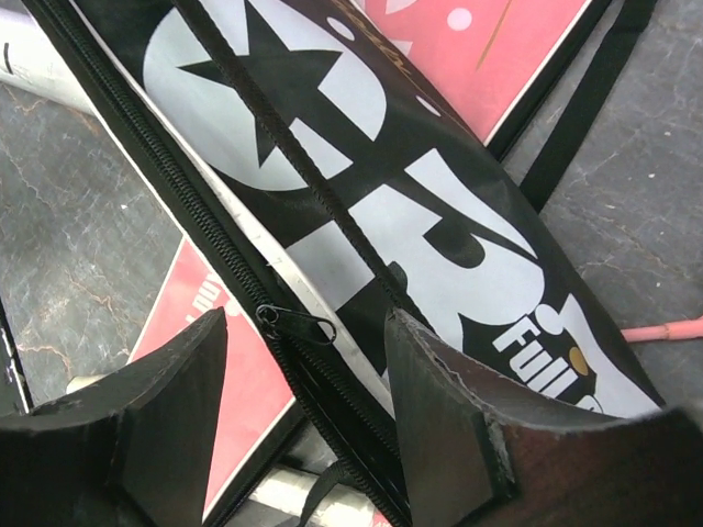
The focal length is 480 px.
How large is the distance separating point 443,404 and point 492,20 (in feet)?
0.992

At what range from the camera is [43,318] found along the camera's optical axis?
0.401 meters

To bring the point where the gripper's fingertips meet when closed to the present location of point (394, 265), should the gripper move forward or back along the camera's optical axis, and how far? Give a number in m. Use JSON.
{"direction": "forward", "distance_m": 0.038}

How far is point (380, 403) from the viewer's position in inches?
6.28

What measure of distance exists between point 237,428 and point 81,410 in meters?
0.244

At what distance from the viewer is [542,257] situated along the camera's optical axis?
222mm

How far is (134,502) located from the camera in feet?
0.224

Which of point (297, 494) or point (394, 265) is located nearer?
point (394, 265)

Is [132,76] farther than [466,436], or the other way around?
[132,76]

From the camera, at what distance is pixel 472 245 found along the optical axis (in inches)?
8.10

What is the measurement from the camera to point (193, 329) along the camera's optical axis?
0.119 metres

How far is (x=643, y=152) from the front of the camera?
0.953ft

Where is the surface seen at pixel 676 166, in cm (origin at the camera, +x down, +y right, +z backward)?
(-5.5, 18.4, -28.5)

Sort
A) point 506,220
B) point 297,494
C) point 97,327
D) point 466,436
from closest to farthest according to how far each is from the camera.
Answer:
point 466,436, point 506,220, point 297,494, point 97,327

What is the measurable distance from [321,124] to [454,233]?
7.2cm

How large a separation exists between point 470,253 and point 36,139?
442 mm

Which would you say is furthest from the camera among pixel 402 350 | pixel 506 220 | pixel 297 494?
pixel 297 494

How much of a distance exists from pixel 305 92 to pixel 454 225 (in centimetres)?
8.4

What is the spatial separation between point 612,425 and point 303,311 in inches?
4.71

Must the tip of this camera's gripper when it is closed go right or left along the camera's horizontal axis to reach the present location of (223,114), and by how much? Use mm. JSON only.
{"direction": "left", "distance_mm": 33}

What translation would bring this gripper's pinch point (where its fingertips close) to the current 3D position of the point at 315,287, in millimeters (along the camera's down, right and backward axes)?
(-9, 2, -13)

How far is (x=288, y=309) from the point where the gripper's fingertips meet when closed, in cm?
1.0

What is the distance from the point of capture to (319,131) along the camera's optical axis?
7.62 inches

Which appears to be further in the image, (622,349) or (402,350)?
(622,349)

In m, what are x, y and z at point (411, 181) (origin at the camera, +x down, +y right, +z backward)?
(-0.035, 0.025, -0.207)

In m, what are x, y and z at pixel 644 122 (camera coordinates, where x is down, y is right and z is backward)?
(-0.083, 0.171, -0.293)

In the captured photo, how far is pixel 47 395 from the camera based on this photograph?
38.7cm
